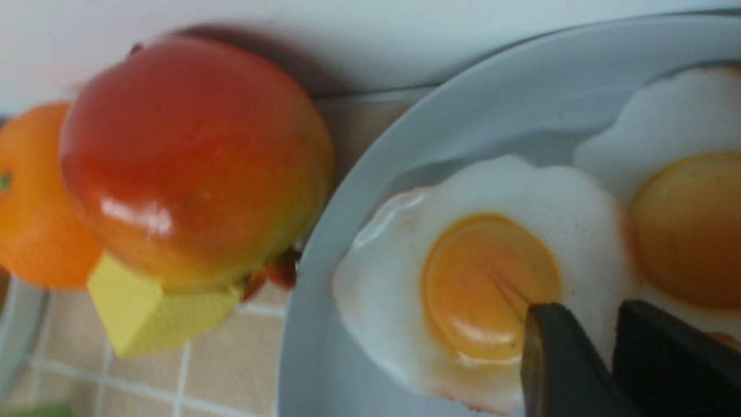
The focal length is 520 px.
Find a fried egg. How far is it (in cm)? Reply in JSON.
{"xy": [492, 242], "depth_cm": 14.6}
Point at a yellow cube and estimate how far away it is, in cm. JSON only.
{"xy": [153, 317], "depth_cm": 18.5}
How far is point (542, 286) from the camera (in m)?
0.139
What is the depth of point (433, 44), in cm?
15.6
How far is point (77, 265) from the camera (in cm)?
20.1
